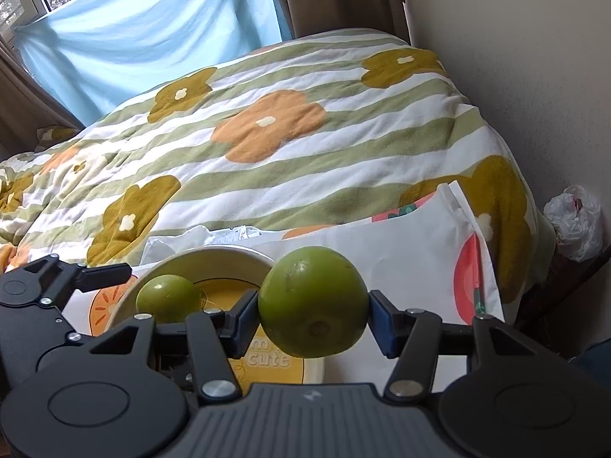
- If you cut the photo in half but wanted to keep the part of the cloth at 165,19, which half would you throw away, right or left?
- Right
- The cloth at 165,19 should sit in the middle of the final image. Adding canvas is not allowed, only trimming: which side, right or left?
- Right
